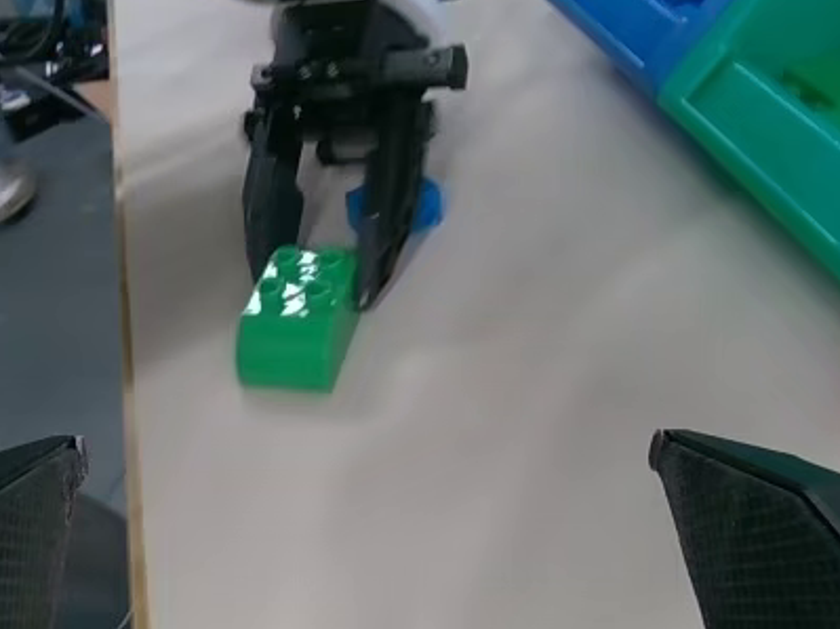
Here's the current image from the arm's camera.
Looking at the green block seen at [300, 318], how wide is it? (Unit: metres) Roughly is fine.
0.04 m
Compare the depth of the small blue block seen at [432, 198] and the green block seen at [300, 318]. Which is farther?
The more distant is the small blue block.
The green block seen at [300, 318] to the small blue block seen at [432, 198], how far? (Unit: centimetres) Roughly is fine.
About 8 cm, straight-line.
